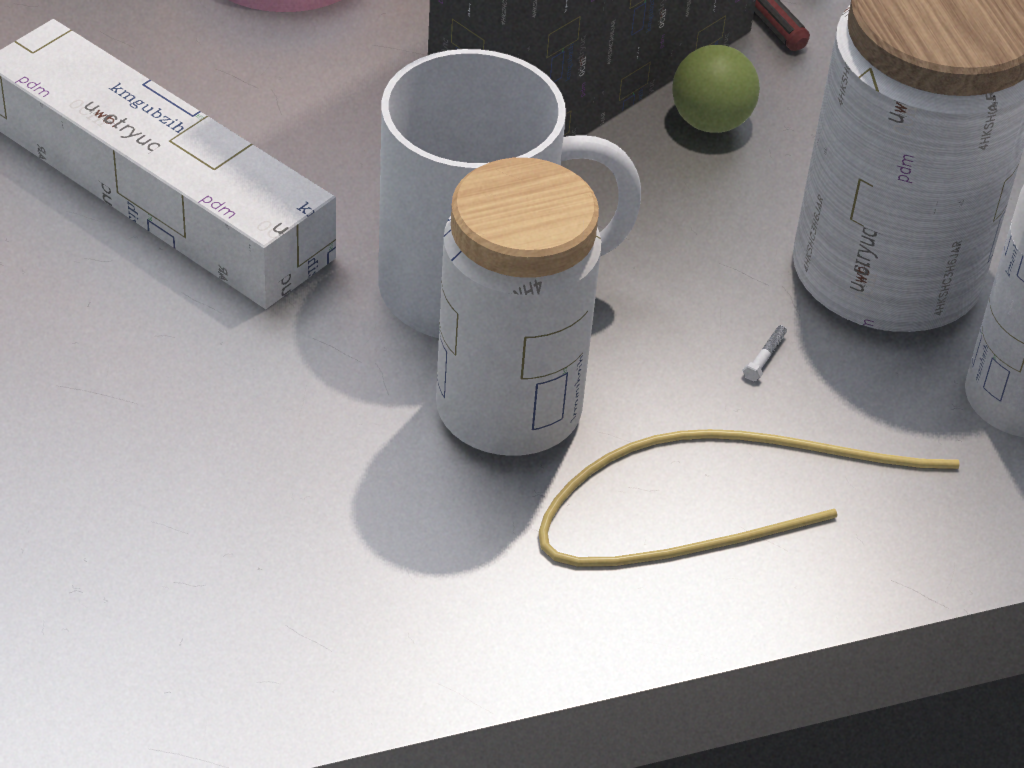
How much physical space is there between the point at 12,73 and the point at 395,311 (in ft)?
0.716

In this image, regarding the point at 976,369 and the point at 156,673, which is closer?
the point at 156,673

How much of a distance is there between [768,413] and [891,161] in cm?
12.3

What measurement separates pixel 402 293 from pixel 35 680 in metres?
0.245

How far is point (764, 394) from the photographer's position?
39.89 inches

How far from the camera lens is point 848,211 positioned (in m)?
1.001

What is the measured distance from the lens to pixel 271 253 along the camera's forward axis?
39.78 inches

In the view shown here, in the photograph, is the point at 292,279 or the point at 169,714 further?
the point at 292,279

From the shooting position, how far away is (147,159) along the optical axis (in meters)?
1.038

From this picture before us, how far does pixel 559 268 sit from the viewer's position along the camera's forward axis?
2.954ft

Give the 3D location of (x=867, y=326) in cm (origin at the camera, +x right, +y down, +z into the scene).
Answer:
(16.1, -2.6, 104.0)

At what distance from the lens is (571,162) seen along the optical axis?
43.82 inches

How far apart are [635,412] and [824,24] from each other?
0.303 meters

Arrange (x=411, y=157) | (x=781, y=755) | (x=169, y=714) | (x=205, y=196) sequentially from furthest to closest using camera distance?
1. (x=205, y=196)
2. (x=411, y=157)
3. (x=169, y=714)
4. (x=781, y=755)

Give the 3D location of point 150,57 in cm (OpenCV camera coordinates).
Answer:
(-18.2, -16.4, 115.0)

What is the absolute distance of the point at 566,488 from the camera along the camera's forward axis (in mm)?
963

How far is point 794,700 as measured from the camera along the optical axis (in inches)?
21.53
